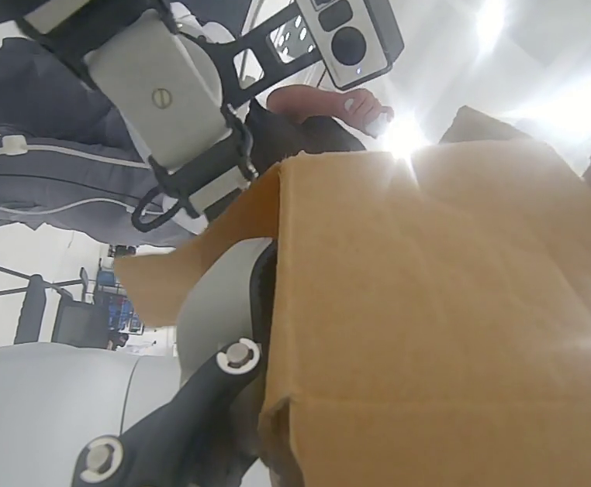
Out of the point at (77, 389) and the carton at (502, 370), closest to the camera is the carton at (502, 370).
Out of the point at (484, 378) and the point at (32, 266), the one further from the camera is the point at (32, 266).
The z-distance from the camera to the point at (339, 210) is 10 centimeters.
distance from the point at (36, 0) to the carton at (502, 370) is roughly 17 centimeters
